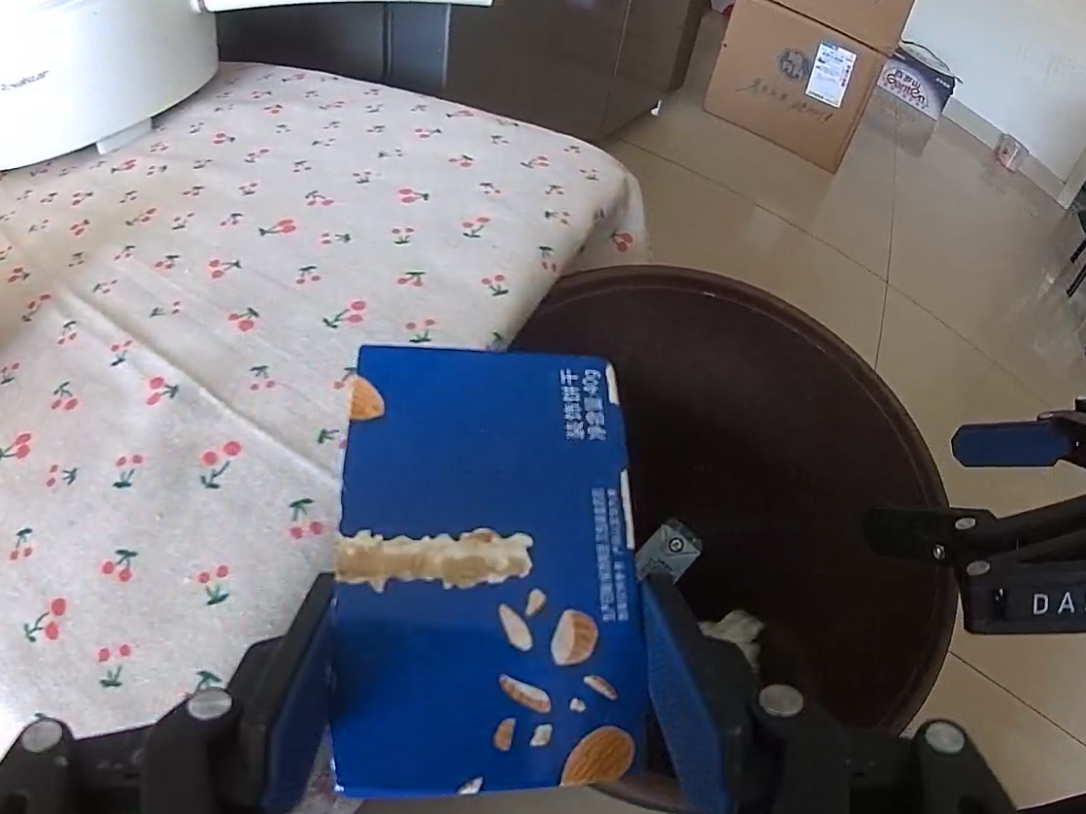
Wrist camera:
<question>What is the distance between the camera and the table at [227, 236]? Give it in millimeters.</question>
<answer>248 mm.</answer>
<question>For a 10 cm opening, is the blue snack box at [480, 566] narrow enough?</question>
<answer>Yep.</answer>
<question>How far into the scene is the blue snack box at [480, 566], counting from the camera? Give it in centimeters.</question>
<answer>10.8 cm.</answer>
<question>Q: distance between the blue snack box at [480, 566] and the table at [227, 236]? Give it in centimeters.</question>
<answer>21.9 cm.</answer>
